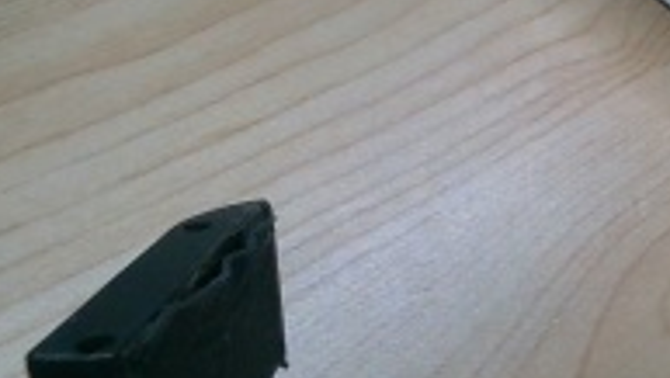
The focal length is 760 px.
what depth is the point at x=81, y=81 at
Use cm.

16.3

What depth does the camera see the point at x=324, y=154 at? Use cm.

15.1

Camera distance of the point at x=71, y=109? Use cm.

15.9

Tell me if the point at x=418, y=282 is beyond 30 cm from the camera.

Nope.

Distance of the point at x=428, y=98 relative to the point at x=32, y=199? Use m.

0.076

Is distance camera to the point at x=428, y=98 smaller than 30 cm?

Yep.

